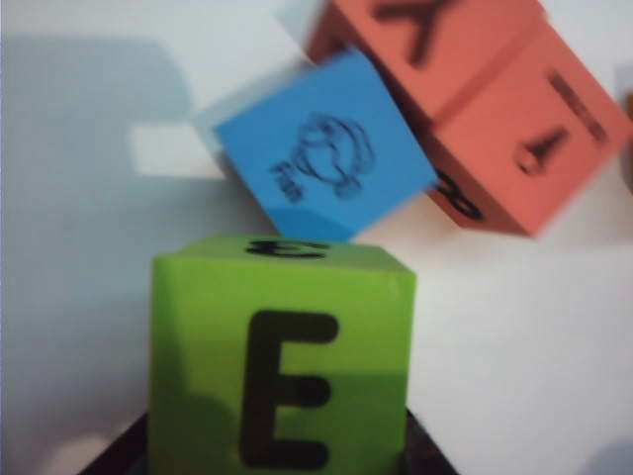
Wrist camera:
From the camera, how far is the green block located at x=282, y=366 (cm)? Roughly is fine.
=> About 8cm.
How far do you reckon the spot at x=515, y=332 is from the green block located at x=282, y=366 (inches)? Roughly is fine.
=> About 6in apart.
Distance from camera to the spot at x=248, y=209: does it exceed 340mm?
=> no
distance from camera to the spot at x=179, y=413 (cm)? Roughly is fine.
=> The camera is 8cm from the spot at x=179, y=413.
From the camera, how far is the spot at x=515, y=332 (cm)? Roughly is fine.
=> 20cm.
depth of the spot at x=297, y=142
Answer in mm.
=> Around 129mm.
